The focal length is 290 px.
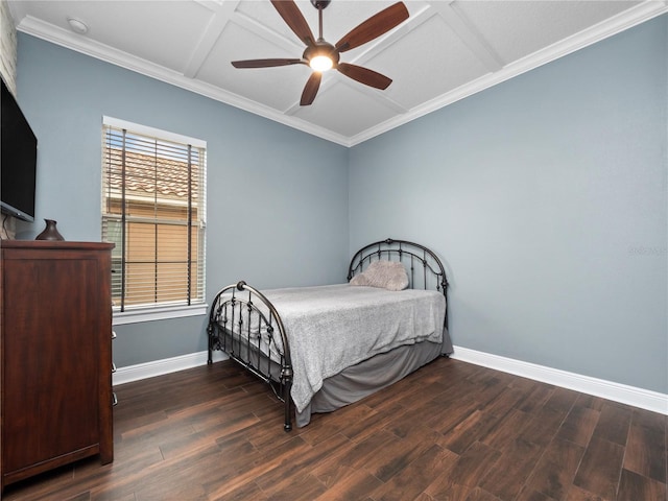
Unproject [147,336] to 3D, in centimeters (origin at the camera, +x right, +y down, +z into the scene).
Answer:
(-168, 78, 261)

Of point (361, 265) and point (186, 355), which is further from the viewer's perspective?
point (361, 265)

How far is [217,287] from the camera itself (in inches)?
120

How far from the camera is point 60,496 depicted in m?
1.30

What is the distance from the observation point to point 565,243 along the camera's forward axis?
2.43 m

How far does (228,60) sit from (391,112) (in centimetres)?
192

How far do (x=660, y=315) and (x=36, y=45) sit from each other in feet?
16.3

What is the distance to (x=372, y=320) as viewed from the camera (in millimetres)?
2332

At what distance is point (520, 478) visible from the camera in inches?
56.3

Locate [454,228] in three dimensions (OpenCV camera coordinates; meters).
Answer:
(1.32, -0.25, 3.19)

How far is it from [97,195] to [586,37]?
164 inches

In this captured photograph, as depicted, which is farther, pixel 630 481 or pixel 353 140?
pixel 353 140

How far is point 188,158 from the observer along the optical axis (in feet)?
9.59

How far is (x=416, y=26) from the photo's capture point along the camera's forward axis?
2.23 metres

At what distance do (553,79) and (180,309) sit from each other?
3.97 metres

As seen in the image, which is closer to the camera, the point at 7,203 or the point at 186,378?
the point at 7,203

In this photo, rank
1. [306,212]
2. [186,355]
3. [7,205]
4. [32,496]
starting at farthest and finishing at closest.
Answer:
1. [306,212]
2. [186,355]
3. [7,205]
4. [32,496]

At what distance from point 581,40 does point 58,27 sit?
13.4ft

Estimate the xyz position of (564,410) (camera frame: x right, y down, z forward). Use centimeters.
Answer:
(163, 113, 205)

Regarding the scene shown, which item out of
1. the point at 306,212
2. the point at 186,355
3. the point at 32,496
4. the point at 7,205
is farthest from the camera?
the point at 306,212

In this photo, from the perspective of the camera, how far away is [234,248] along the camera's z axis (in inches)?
125

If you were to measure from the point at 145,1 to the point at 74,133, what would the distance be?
116cm

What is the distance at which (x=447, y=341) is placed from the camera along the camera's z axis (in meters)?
3.09
